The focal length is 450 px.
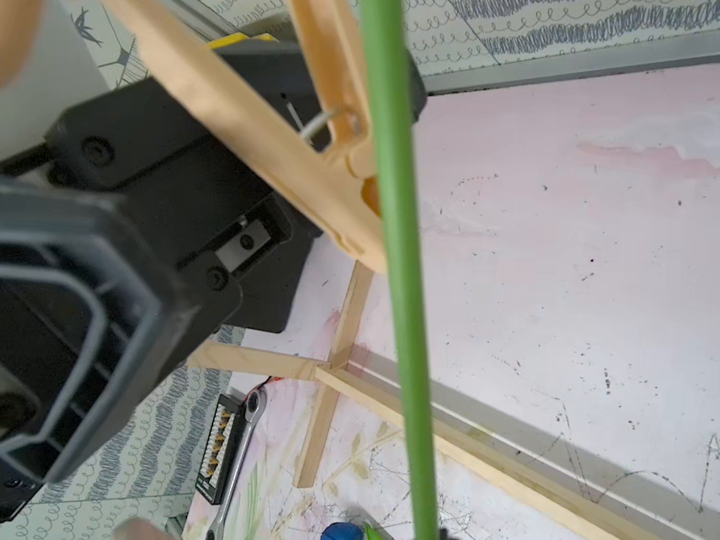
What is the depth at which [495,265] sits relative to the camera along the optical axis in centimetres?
43.8

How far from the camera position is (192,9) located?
2.282 ft

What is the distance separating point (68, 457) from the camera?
0.339ft

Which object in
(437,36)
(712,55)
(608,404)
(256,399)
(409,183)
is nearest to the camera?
(409,183)

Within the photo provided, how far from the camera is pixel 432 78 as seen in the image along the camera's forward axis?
59.7 centimetres

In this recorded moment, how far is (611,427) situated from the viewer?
0.316m

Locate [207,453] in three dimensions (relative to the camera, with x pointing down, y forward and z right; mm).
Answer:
(271, 722, -234)

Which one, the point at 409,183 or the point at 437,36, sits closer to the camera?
the point at 409,183

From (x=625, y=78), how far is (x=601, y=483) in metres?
0.329

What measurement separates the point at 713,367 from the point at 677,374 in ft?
0.076

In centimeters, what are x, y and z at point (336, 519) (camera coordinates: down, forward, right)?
(27.2, 50.7, -2.5)

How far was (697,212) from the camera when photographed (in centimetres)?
31.4

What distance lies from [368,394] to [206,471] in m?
0.383

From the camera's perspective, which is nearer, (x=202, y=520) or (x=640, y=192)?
(x=640, y=192)

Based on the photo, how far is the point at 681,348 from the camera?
0.295 meters

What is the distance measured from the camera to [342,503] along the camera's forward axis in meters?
0.507

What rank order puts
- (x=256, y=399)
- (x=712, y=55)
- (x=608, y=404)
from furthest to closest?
(x=256, y=399) → (x=712, y=55) → (x=608, y=404)

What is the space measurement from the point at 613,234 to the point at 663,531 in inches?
8.51

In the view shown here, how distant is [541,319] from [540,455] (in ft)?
0.366

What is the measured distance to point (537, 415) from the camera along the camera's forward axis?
1.189ft

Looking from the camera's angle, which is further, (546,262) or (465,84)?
(465,84)

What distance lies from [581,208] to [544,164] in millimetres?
64

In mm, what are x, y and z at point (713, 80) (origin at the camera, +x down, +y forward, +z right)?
(-142, 332, 282)
